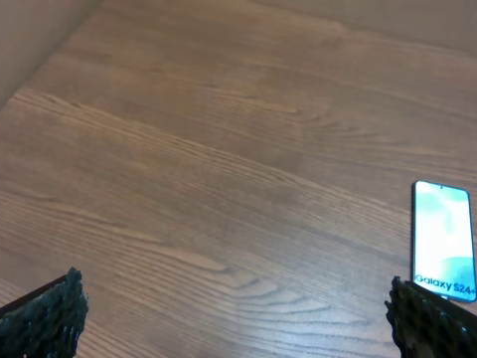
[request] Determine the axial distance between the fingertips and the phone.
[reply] ~252 millimetres
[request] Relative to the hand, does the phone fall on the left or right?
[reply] Right
